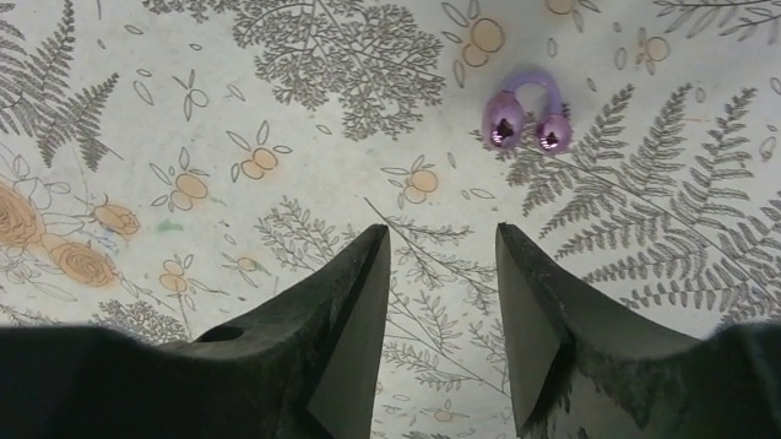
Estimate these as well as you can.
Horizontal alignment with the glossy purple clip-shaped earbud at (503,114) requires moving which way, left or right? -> right
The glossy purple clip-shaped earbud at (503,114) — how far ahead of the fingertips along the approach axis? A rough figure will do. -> 4cm
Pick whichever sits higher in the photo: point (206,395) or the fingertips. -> the fingertips
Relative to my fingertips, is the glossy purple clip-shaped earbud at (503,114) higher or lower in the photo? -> higher
